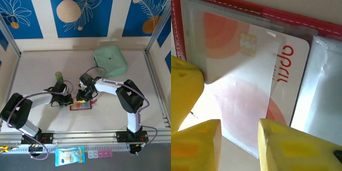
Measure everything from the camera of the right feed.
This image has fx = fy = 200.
the card @ column 243, row 68 camera depth	4 inches
